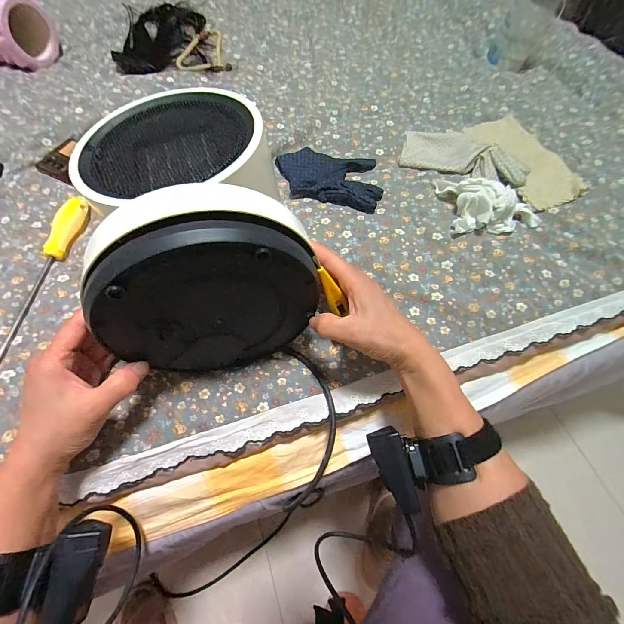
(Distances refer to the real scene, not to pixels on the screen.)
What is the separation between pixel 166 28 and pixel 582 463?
1.40 meters

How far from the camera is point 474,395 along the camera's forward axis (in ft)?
1.26

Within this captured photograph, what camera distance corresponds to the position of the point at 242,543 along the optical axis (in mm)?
695

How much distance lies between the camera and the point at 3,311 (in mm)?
358

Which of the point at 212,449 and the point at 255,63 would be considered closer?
the point at 212,449

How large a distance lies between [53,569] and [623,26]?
2.69 meters

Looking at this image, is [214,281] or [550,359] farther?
[550,359]

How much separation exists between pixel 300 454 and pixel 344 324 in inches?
7.06

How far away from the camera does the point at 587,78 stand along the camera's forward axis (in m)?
0.57

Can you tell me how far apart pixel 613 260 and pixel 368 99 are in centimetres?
44.9

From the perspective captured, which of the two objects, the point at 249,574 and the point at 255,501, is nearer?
the point at 255,501

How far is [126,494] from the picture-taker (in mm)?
313

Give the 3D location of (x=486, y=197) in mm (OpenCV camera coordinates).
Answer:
(218, -144, 394)

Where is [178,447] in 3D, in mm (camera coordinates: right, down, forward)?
(-135, 138, 320)

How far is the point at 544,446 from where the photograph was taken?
0.87 metres

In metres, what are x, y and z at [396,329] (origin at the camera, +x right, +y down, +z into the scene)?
(0.074, 0.016, 0.276)

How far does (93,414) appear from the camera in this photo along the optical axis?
25.3 centimetres

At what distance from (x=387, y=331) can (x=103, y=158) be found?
0.34m

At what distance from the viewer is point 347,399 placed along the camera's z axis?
34.5cm

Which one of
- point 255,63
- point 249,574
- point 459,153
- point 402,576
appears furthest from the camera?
point 249,574

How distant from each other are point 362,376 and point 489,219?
0.26 meters

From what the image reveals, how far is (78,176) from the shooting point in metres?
0.30

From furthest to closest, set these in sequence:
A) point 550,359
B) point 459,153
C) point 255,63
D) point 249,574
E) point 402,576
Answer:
1. point 249,574
2. point 255,63
3. point 459,153
4. point 550,359
5. point 402,576
